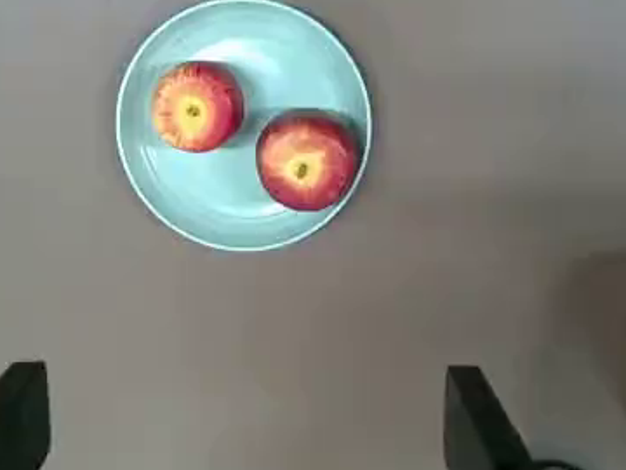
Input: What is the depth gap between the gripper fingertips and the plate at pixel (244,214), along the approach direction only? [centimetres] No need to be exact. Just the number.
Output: 39
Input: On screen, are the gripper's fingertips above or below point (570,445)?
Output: above
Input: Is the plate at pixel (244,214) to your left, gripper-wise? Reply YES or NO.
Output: YES
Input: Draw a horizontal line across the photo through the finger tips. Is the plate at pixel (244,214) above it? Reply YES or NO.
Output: YES
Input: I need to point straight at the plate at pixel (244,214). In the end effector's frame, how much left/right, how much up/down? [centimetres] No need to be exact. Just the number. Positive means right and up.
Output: -3, -5
